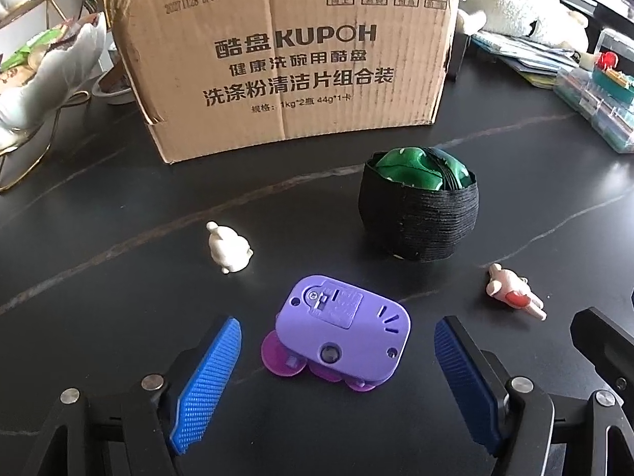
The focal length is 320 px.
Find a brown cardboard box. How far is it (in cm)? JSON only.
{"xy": [285, 56], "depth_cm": 18.0}
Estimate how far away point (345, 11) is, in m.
0.160
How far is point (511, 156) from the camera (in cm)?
23.5
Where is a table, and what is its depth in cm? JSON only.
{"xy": [81, 290], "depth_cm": 16.4}
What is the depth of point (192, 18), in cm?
14.1
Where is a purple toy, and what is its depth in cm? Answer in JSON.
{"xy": [343, 331], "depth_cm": 12.8}
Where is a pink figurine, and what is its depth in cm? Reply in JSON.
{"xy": [514, 293], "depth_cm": 14.7}
